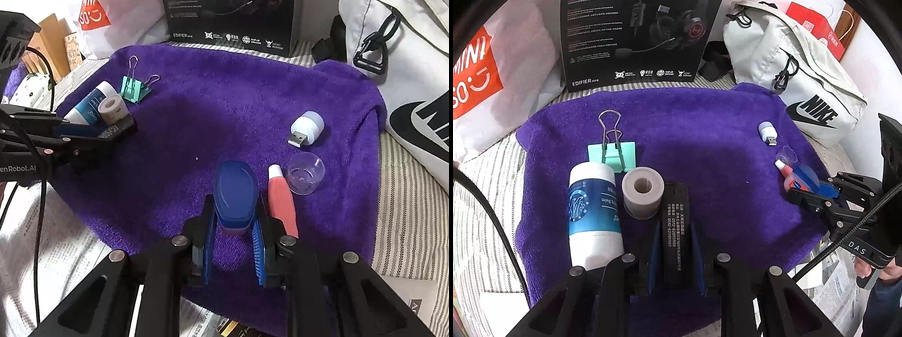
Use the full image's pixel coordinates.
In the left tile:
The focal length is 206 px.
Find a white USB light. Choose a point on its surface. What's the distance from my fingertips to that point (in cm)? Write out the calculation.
Where the fingertips would meet: pixel (235, 205), depth ≈ 12.9 cm
White USB light: pixel (306, 127), depth ≈ 15.8 cm
Ahead = object depth - fingertip depth = 15.8 - 12.9 = 2.9 cm
Right of the fingertips ≈ 5.7 cm
Down from the fingertips ≈ -5.4 cm
Total distance = √(ahead² + right² + down²) = √(2.9² + 5.7² + (-5.4)²) = 8.4 cm
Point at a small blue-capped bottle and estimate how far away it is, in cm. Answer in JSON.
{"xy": [234, 185], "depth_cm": 10.0}
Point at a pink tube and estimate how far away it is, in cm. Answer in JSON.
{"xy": [281, 199], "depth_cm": 13.2}
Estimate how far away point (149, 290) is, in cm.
4.8
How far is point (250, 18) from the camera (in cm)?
24.3
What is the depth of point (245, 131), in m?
0.183
